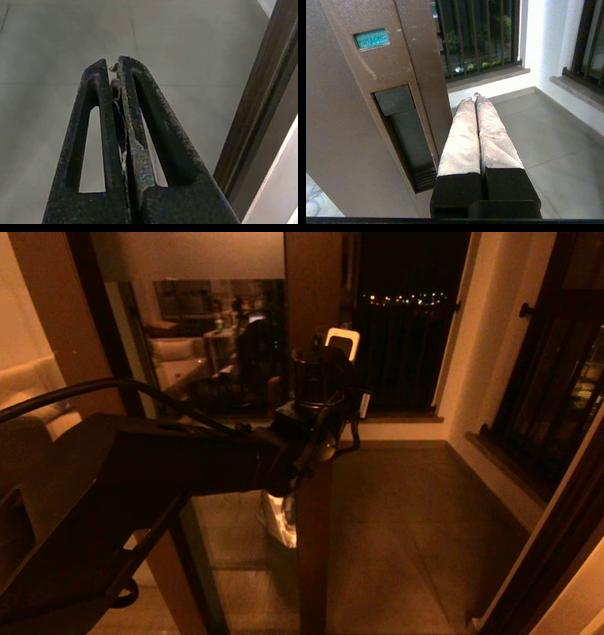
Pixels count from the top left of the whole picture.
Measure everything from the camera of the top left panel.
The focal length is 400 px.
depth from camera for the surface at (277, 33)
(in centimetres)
Around 68.8 centimetres
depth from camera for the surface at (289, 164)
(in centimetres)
Around 85.4 centimetres
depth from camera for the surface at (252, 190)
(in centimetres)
Around 97.8 centimetres
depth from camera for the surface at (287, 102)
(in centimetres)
Around 73.5 centimetres
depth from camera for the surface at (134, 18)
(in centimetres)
Around 163.0 centimetres
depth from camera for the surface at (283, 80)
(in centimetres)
Around 73.4 centimetres
